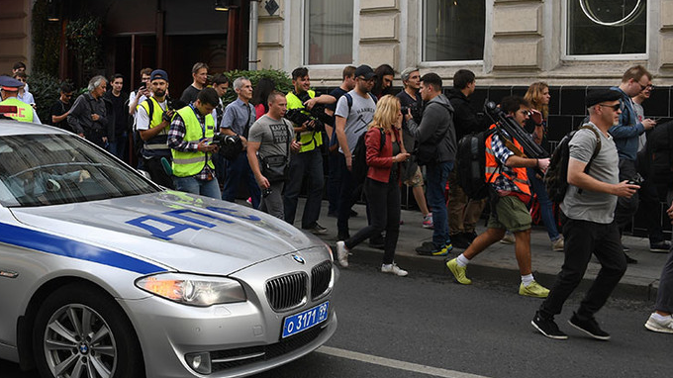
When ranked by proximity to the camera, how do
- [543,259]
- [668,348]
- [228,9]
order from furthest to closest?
1. [228,9]
2. [543,259]
3. [668,348]

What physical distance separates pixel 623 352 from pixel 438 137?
368cm

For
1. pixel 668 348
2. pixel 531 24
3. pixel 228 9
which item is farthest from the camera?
pixel 228 9

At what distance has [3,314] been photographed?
14.8ft

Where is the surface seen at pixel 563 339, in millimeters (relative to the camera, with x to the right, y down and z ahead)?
(1600, 1064, 6077)

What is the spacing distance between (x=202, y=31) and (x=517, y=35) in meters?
6.15

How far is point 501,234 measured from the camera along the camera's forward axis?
24.5 ft

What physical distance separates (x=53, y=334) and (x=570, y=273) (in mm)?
3442

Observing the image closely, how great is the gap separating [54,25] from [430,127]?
11.2 m

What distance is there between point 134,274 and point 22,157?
61.7 inches

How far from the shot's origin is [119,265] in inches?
165

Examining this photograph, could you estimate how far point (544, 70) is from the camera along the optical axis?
11.6 m

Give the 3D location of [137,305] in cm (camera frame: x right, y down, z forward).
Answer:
(-96, 56, 410)

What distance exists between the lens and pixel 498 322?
6.62 m

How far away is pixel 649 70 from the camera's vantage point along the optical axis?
10.8m

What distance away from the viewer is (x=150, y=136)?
29.9 ft

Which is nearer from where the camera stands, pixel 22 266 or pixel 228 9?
pixel 22 266

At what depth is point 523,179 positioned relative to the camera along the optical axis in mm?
7319

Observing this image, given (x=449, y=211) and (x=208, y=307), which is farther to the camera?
(x=449, y=211)

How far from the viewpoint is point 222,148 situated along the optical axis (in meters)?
8.87

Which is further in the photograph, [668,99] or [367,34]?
[367,34]

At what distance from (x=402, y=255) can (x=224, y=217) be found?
13.5 feet

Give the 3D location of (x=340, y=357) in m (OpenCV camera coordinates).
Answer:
(0.03, 1.07, 5.43)
